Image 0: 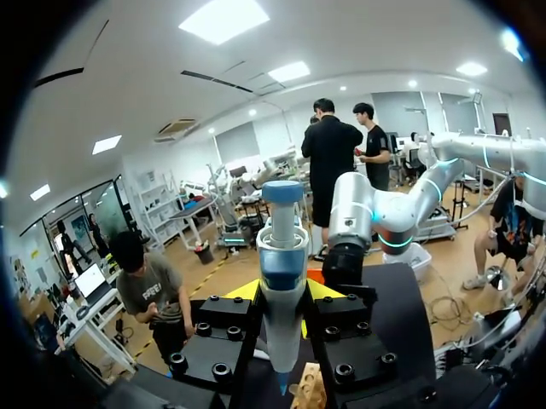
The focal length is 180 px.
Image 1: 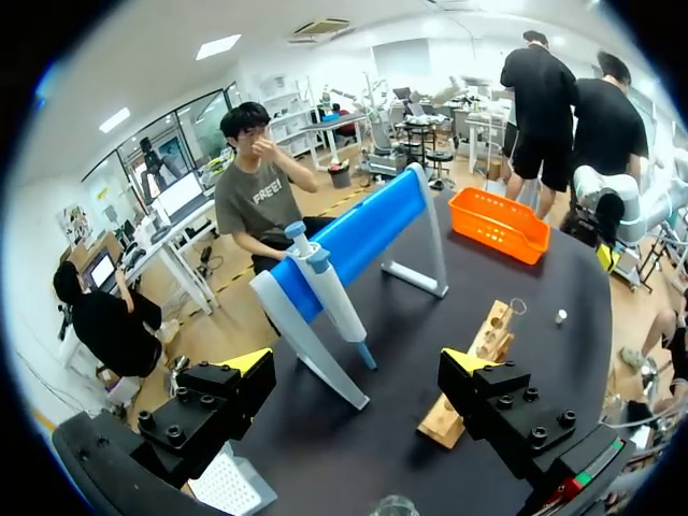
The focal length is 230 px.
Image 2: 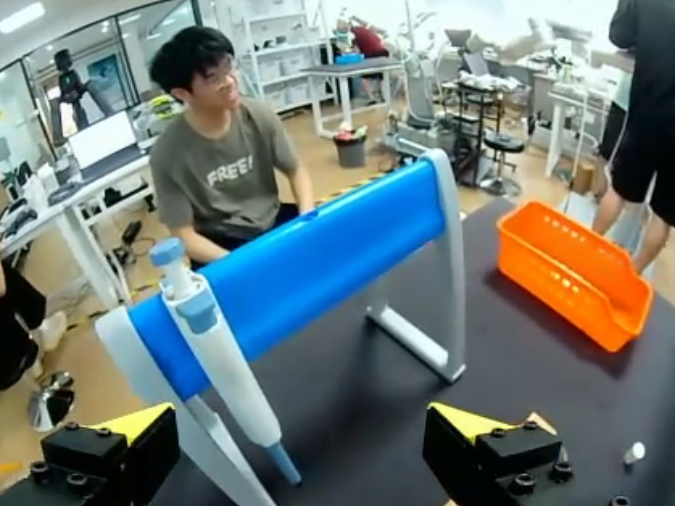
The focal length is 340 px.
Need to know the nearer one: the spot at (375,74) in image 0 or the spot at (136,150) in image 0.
For the spot at (375,74) in image 0 versus the spot at (136,150) in image 0, closer to the camera is the spot at (375,74) in image 0.
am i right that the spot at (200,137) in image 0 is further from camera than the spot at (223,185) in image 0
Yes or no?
yes
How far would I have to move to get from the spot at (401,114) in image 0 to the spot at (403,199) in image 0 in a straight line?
The straight-line distance between the spot at (401,114) in image 0 and the spot at (403,199) in image 0 is 17.4 feet.
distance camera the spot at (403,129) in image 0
The z-distance from the camera to the spot at (403,129) in image 0 is 12.6 feet.
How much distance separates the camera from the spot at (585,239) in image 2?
The spot at (585,239) in image 2 has a depth from the camera of 1.6 feet.
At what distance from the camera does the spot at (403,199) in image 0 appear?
The depth of the spot at (403,199) in image 0 is 1.1 feet.
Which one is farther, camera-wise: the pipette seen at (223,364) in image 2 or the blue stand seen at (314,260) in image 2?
Between the blue stand seen at (314,260) in image 2 and the pipette seen at (223,364) in image 2, the one that lies farther from the camera is the blue stand.
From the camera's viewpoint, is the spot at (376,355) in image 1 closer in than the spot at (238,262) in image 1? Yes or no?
yes
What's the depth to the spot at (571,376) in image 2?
Seen from the camera, the spot at (571,376) in image 2 lies at a depth of 1.2 feet.
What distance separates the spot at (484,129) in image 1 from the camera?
Looking through the camera, the spot at (484,129) in image 1 is about 8.9 feet away.
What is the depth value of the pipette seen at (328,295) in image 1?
The distance between the lens and the pipette seen at (328,295) in image 1 is 0.7 feet.
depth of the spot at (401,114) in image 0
The distance between the lens and the spot at (401,114) in image 0 is 12.1 feet.
